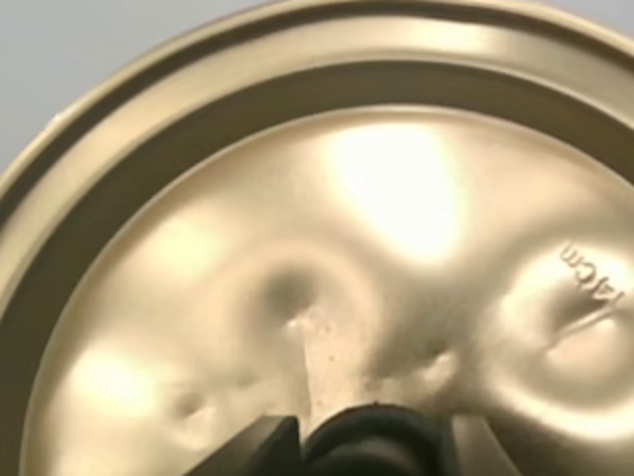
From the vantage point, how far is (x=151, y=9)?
33.2 cm

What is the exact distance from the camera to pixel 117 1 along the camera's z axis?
13.30 inches

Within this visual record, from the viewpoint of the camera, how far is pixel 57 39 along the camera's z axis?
0.343 meters

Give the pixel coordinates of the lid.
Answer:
(404,242)

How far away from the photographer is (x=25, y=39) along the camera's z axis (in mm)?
348
